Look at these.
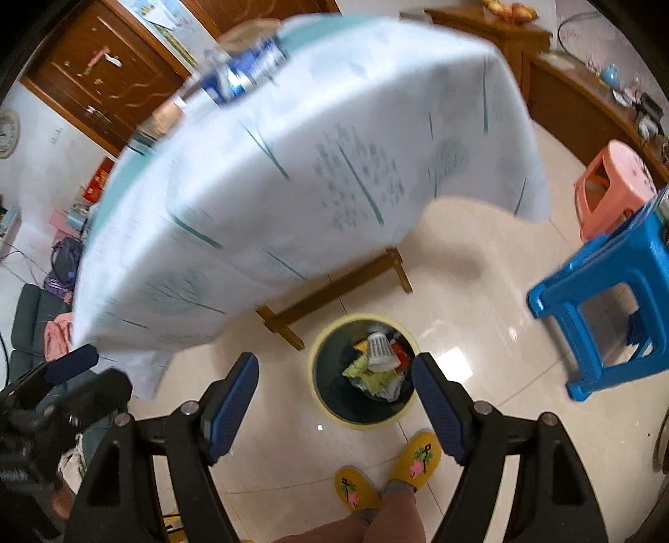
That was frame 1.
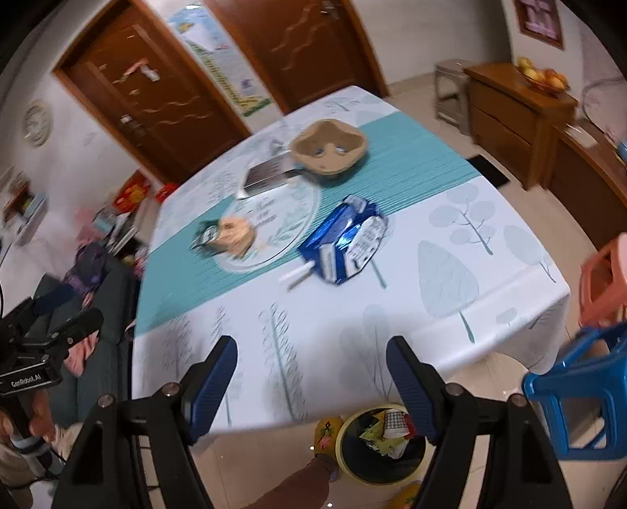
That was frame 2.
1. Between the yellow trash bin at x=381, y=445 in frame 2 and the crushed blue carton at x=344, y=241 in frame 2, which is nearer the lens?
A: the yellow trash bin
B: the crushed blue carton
B
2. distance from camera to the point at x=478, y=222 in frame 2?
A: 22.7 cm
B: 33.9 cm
A
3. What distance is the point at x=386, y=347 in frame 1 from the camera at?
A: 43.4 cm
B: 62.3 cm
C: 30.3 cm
B
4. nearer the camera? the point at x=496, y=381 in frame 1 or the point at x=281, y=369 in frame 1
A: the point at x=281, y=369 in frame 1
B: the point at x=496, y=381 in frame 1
B
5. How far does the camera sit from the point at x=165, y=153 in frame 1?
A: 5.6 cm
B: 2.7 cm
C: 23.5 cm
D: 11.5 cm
C
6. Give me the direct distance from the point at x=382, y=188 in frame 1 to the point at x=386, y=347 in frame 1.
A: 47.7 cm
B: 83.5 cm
A
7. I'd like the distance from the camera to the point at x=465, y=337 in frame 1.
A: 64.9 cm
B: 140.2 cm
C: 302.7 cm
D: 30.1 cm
A
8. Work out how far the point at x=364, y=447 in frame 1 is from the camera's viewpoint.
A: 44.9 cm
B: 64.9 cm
B
